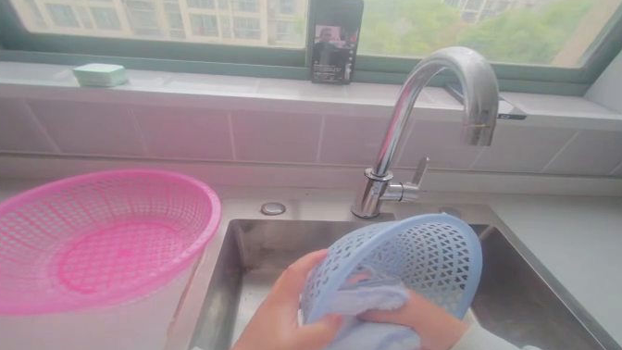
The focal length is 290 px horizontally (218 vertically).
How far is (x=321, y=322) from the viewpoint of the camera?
0.750 ft

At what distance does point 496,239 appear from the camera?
48.8 centimetres

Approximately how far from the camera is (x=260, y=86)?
505 millimetres

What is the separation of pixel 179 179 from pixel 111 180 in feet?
0.35

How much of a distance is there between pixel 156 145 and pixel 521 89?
2.396ft

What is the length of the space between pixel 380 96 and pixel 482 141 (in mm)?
309

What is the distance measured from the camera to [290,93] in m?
0.49

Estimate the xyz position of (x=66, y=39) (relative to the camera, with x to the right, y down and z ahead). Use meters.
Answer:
(-0.436, -0.320, 0.539)

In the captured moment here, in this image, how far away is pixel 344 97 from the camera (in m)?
0.49

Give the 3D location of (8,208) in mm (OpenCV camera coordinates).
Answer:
(-378, 56, 368)

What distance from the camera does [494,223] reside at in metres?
0.50

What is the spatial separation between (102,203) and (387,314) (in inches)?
17.75

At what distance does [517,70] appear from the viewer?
60.1cm

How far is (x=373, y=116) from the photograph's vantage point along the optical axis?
19.42 inches

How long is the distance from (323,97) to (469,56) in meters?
0.27

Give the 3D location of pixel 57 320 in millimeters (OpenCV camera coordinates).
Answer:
(-276, 211, 314)

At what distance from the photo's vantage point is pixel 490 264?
1.628 ft
